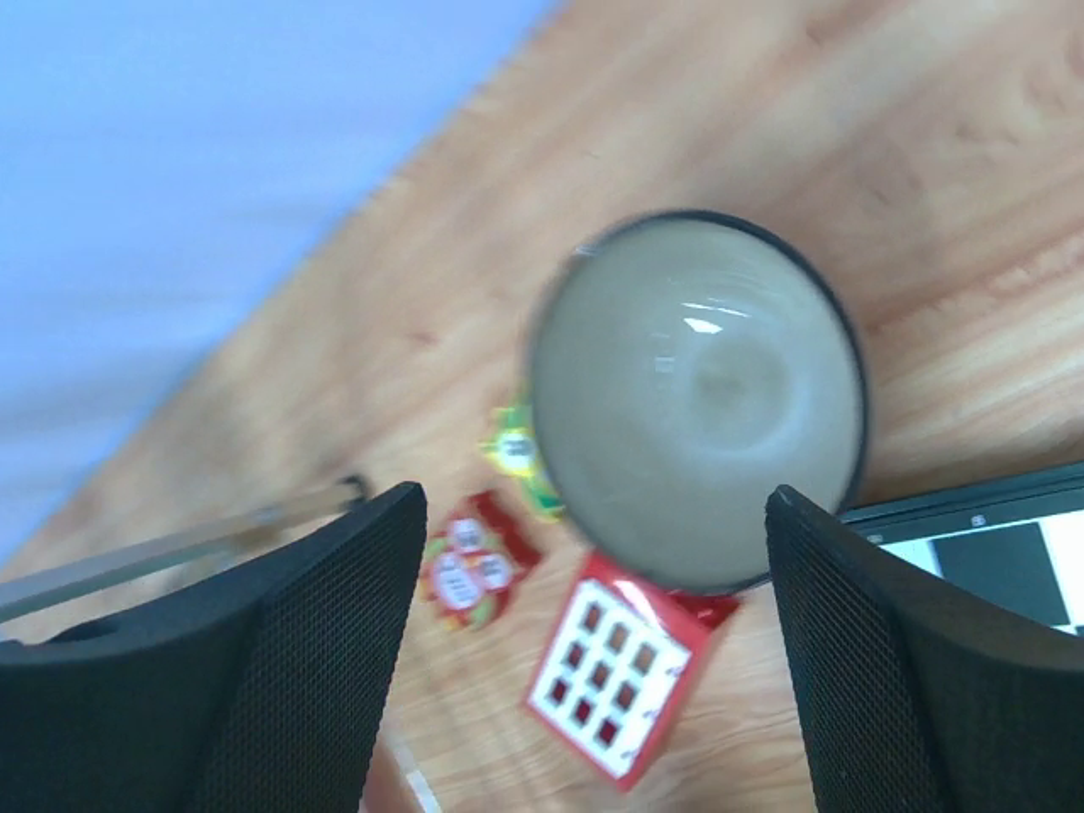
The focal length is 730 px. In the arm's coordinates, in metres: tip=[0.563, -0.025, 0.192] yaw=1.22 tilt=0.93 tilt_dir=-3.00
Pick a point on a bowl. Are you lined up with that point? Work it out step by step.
Bowl: pixel (696, 365)
Going straight down, the gripper lands at: (816, 427)
Gap right in the image ≈ -0.048 m
Gap up in the image ≈ 0.023 m
Image right, in the arm's axes = (cos(yaw), sin(yaw)) = (cos(1.22), sin(1.22)) = (0.344, 0.939)
Image up, in the arm's axes = (-sin(yaw), cos(yaw)) = (-0.939, 0.344)
Move = gap right × image right + gap up × image up = -0.048 × (0.344, 0.939) + 0.023 × (-0.939, 0.344) = (-0.038, -0.037) m
Goal = tip + move = (0.563, -0.025) + (-0.038, -0.037) = (0.525, -0.062) m
Distance to move = √((-0.038)² + (-0.037)²) = 0.053 m
Lined up (within 0.02 m)? 0.053 ≥ 0.02, so no
